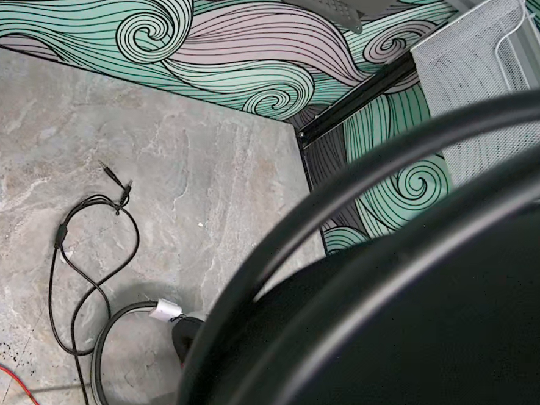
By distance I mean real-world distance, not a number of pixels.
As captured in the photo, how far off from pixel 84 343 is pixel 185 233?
0.797ft

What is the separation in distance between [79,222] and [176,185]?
0.641 feet

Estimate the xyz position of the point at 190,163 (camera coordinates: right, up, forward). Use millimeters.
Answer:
(-151, 65, 748)

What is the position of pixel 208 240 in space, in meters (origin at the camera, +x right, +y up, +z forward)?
(-0.112, -0.063, 0.710)

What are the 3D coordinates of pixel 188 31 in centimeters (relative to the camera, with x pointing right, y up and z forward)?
(-14.4, 26.8, 69.9)

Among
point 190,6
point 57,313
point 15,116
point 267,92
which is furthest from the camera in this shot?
point 267,92

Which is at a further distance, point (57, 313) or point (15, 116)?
point (15, 116)

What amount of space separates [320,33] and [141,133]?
36.6cm

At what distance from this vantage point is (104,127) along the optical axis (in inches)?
25.41

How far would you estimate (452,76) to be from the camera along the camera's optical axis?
0.760 m

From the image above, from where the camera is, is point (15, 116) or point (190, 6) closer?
point (15, 116)

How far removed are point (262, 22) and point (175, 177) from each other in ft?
0.947

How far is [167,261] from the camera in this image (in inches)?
24.96

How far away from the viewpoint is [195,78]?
0.802 meters

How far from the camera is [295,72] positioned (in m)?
0.876

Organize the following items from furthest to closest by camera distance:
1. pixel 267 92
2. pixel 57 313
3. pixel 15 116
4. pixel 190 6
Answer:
pixel 267 92
pixel 190 6
pixel 15 116
pixel 57 313

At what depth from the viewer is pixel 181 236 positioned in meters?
0.673

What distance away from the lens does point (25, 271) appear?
47.6 cm

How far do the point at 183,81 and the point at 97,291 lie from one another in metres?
0.429

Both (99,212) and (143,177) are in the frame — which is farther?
(143,177)

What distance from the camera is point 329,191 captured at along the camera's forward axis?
3.14 inches

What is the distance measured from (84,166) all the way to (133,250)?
144 mm

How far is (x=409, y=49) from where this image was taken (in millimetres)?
909
